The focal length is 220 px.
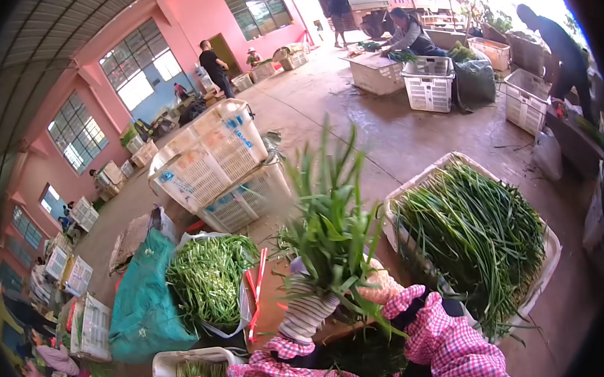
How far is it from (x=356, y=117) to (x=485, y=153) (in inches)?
49.87

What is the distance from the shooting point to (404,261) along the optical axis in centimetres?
64.3

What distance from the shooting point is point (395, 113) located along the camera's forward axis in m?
1.88

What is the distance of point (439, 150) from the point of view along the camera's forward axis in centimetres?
133.7

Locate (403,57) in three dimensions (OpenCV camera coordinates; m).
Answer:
(1.090, -1.375, 1.787)

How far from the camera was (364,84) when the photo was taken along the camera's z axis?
8.084 feet

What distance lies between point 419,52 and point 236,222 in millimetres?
2668

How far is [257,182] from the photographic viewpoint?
4.302ft

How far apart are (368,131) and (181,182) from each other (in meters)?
1.54

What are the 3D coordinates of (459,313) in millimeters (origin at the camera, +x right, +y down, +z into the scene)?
(405, 311, 367)

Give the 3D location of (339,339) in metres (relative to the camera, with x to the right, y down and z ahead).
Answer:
(0.137, 0.526, 0.613)

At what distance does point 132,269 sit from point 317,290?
121.7cm

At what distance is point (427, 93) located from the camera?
1519 mm

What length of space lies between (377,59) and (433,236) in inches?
86.45

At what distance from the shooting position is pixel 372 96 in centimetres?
227.5

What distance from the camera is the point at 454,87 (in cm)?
137.3

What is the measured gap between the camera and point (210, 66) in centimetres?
332.5

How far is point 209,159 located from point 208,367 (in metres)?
1.05
